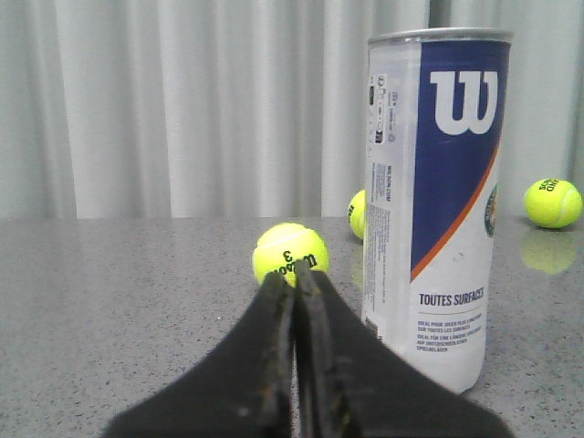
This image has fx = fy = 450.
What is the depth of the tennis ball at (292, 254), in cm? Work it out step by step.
True size ~ 6.5 cm
Edge pixels: (253, 254), (328, 254)
Size in the image = 328 - 253 = 75 px
Depth = focal length * true size / size in the image = 450 * 6.5 / 75 = 39.0 cm
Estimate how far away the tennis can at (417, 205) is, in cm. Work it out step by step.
True size ~ 6.8 cm
Edge pixels: (367, 201), (494, 212)
Size in the image = sqrt((494 - 367)**2 + (212 - 201)**2) = 127 px
Depth = focal length * true size / size in the image = 450 * 6.8 / 127 = 24.1 cm
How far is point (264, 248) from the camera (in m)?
0.381
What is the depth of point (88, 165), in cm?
64.3
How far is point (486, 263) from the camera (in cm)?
25.1
